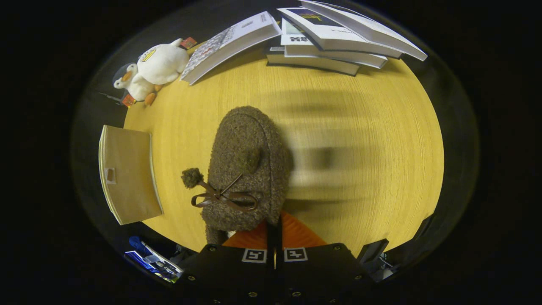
1. How far is the yellow wooden table @ <359, 140> from me, looking through this camera? Give it in m.
roughly 0.183 m
2. What's the as-the-crow-flies distance from the brown fuzzy shoe @ <248, 170> to the spot at pixel <320, 117>? Give it in m.
roughly 0.145 m
3. Estimate the camera's range to the brown fuzzy shoe @ <248, 170>. Give it in m.
roughly 0.119 m
4. What distance separates the spot at pixel <322, 208> from the camera? Give it in m.
roughly 0.193 m
5. What's the as-the-crow-flies distance from the spot at pixel <194, 230> to the yellow wooden table @ <359, 140>? Give it in m.
roughly 0.394 m
